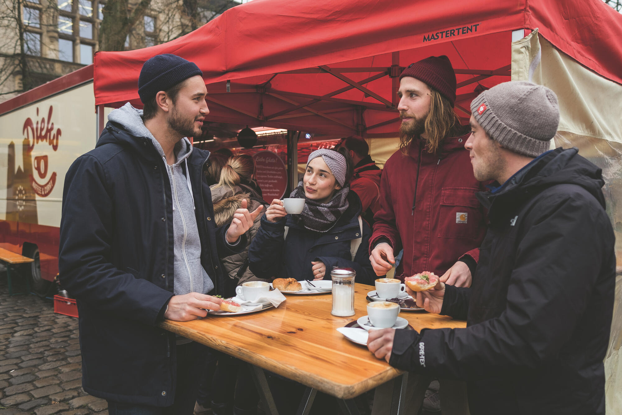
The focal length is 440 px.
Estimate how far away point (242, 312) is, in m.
1.96
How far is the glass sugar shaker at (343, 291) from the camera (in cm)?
194.7
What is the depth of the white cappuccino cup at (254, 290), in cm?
206.2
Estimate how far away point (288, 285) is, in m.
2.40
